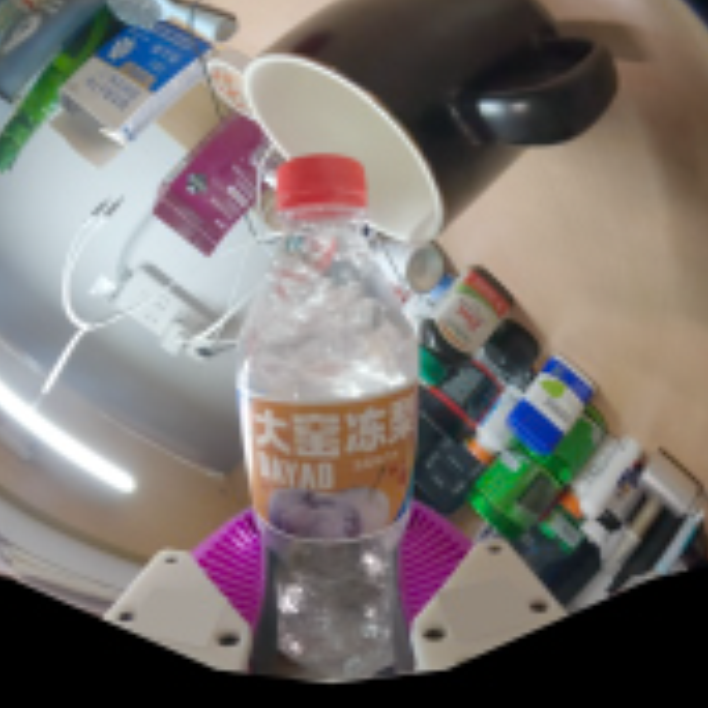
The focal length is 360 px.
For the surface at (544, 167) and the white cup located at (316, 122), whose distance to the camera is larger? The surface at (544, 167)
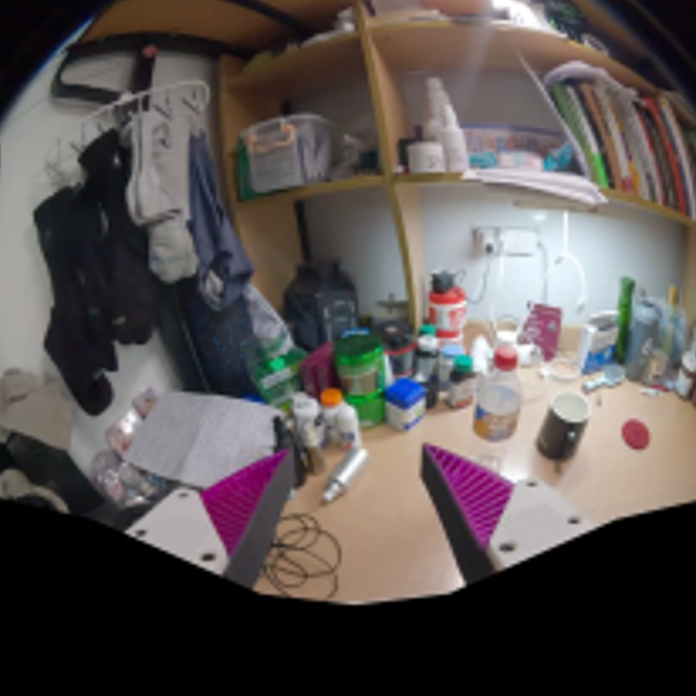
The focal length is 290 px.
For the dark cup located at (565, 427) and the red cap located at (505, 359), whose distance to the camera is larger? The dark cup
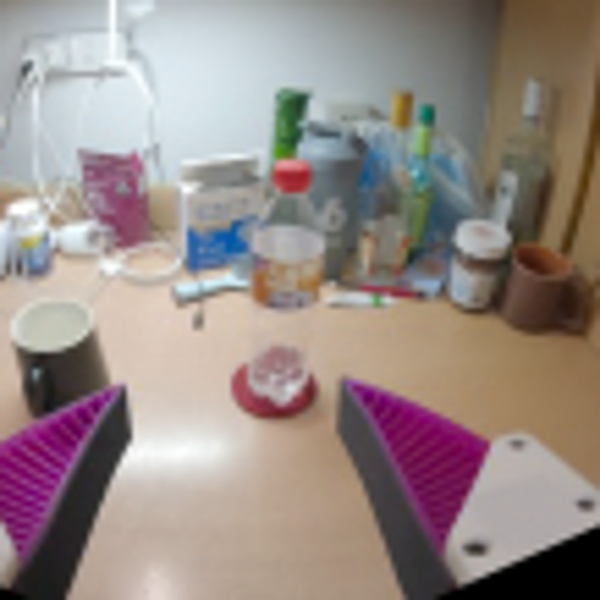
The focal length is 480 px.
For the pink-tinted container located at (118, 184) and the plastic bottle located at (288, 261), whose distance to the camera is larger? The pink-tinted container
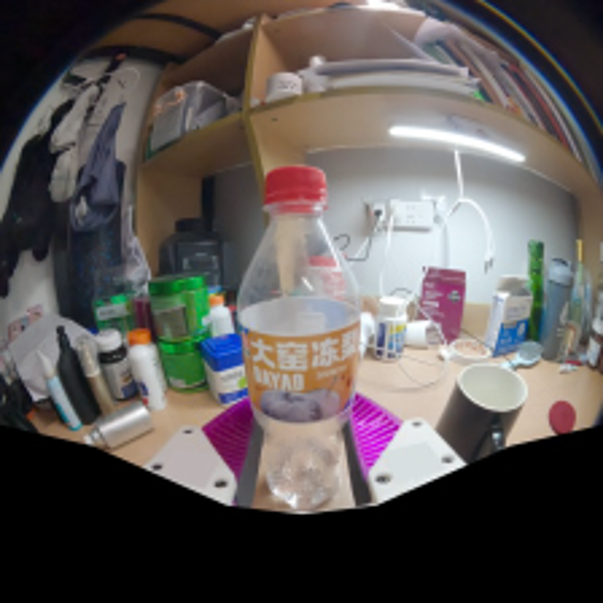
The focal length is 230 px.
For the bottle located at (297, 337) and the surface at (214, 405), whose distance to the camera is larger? The surface at (214, 405)
